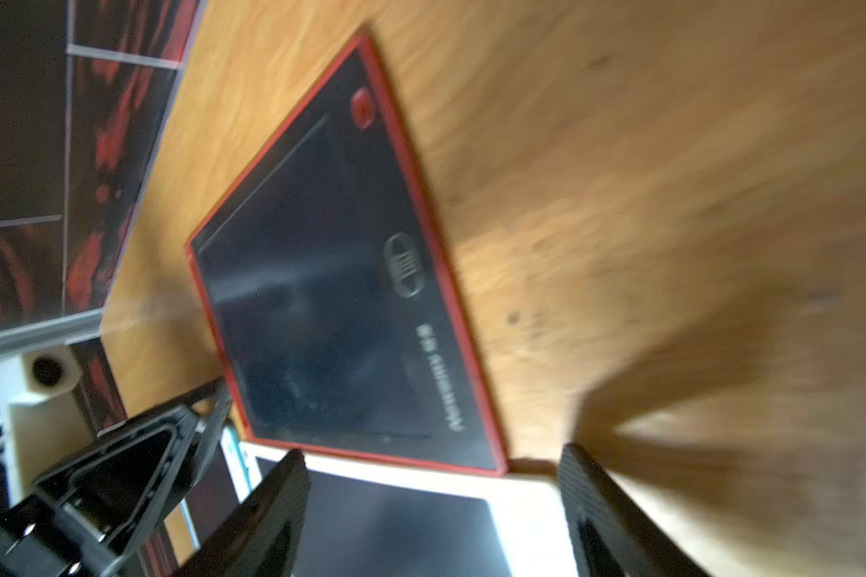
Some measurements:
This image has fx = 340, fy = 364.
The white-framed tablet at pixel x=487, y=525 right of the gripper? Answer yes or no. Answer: Yes.
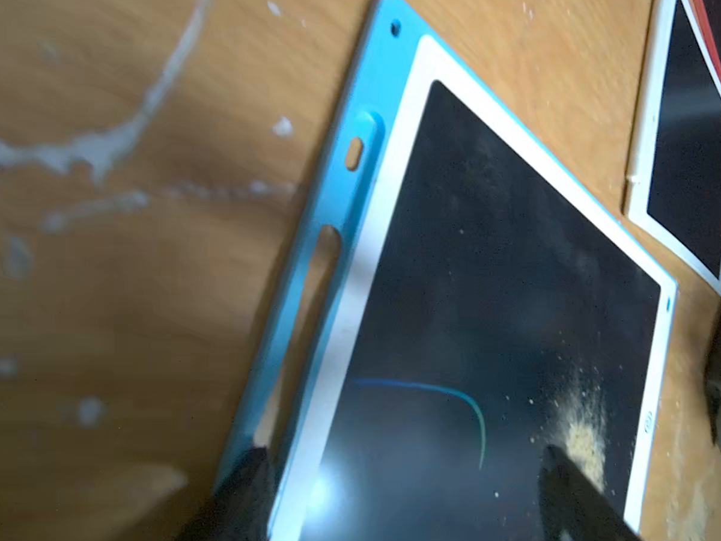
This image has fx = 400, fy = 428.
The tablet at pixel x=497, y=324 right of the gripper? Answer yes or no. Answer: Yes.
